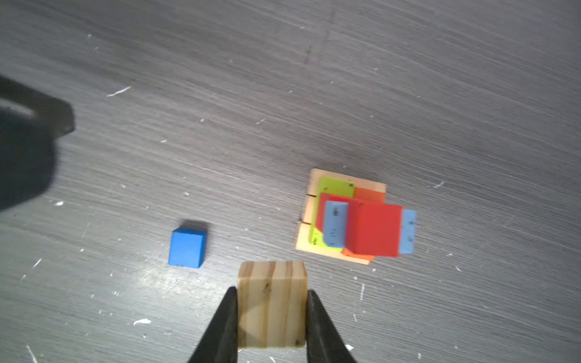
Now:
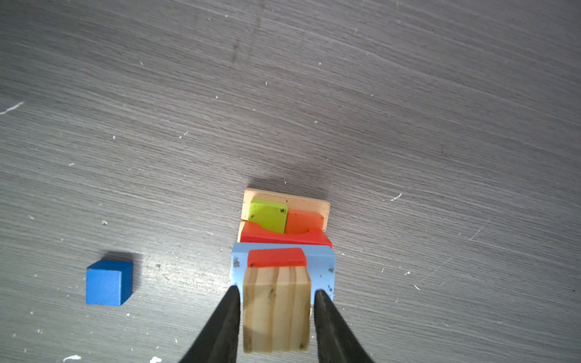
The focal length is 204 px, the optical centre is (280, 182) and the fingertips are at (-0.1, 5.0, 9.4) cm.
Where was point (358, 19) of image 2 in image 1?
[407, 36]
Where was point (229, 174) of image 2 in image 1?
[297, 157]
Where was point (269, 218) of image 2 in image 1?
[340, 190]
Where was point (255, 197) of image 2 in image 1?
[324, 175]
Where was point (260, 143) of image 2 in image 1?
[325, 132]
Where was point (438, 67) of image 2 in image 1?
[472, 77]
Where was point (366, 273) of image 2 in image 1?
[413, 253]
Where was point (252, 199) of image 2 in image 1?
[322, 176]
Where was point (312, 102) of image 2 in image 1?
[369, 100]
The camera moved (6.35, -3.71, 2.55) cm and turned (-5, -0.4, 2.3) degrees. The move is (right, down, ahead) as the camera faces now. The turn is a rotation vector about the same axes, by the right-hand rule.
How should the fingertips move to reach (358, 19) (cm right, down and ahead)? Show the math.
Same point in image 1: (407, 36)
Lens distortion: small
Without the rotation = (407, 36) rotated by (5, 0.4, -2.3) degrees = (411, 1)
Shift in x = 411 − 358 = 53 px
Pixels from centre = 411 − 280 = 131 px
Depth = (focal length × move right − pixels from centre × move ahead) / shift = (204 × 6.35 − 131 × 2.55) / 53 = (1295.4 − 334.05) / 53 = 961.35 / 53 = 18.1 cm
Right of the camera ≈ 7.0 cm
Down from the camera ≈ -13.6 cm
Offset = (right, down, depth) − fingertips = (7.0, -13.6, 18.1) − (-0.1, 5.0, 9.4) = (7.1, -18.6, 8.7) cm
Would the fingertips close on that exact spot? no
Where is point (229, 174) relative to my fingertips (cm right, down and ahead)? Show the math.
Same point in image 1: (297, 157)
Lens distortion: small
Without the rotation = (297, 157) rotated by (5, 0.4, -2.3) degrees = (297, 138)
Shift in x = 297 − 229 = 68 px
Pixels from centre = 297 − 280 = 17 px
Depth = (focal length × move right − pixels from centre × move ahead) / shift = (204 × 6.35 − 17 × 2.55) / 68 = (1295.4 − 43.35) / 68 = 1252.05 / 68 = 18.4 cm
Right of the camera = (x − centre x) × depth / focal length = (229 − 280) × 18.4 / 204 = -4.6 cm
Down from the camera = (y − centre y) × depth / focal length = (174 − 182) × 18.4 / 204 = -0.7 cm
Offset = (right, down, depth) − fingertips = (-4.6, -0.7, 18.4) − (-0.1, 5.0, 9.4) = (-4.5, -5.7, 9.0) cm
Would the fingertips close on that exact spot? no
